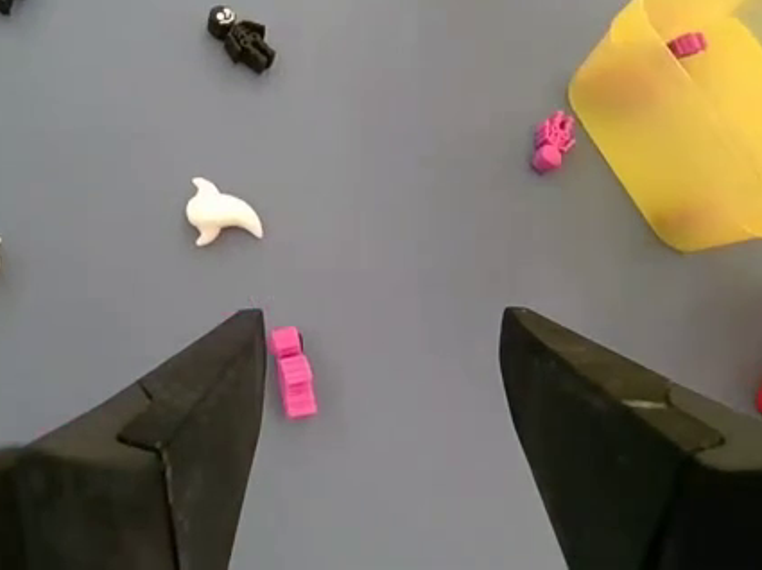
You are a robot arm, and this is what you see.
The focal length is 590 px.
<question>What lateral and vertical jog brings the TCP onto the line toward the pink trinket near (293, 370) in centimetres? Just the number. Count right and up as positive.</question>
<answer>-2.5, -6.3</answer>
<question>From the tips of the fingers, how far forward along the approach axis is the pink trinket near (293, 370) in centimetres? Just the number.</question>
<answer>9.1</answer>
